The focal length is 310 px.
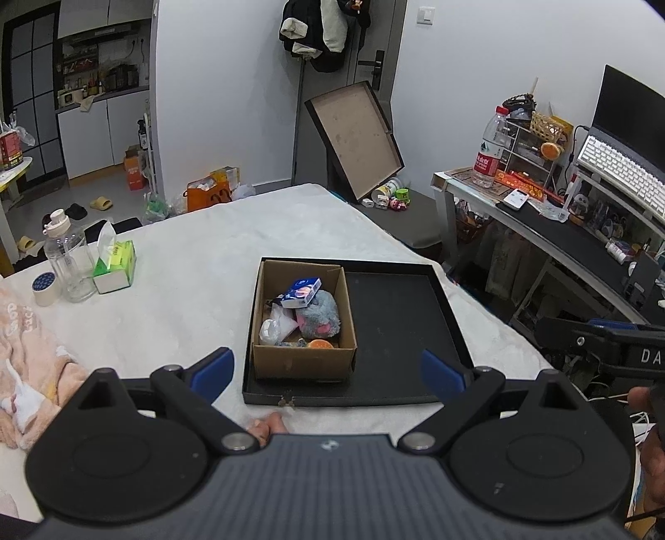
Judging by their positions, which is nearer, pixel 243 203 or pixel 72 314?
pixel 72 314

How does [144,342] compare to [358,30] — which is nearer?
[144,342]

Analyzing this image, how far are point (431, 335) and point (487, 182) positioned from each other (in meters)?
0.420

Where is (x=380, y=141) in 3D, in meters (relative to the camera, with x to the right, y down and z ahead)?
(0.217, -0.551, 1.166)

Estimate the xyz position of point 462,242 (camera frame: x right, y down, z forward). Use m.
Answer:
(0.451, -0.114, 0.963)

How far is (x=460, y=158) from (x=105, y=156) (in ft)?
9.060

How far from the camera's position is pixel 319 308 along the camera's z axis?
20.69 inches

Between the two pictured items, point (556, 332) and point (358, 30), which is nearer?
point (556, 332)

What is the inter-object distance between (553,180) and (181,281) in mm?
1075

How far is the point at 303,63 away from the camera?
1.600 meters

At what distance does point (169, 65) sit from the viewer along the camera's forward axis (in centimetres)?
117.1

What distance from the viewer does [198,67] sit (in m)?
1.278

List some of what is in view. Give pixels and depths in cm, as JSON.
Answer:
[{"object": "white-covered bed", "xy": [249, 232], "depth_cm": 83.6}, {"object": "door", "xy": [382, 42], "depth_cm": 112.6}, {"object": "open cardboard box", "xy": [303, 360], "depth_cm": 43.8}, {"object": "cluttered desk", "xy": [560, 224], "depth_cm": 61.8}]

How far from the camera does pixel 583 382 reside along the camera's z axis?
74.1cm

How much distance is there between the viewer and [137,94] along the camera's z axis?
1.928 m

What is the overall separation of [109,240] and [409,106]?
4.077ft

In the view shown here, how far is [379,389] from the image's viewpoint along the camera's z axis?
0.497m

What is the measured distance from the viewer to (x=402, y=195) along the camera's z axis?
1.145 meters
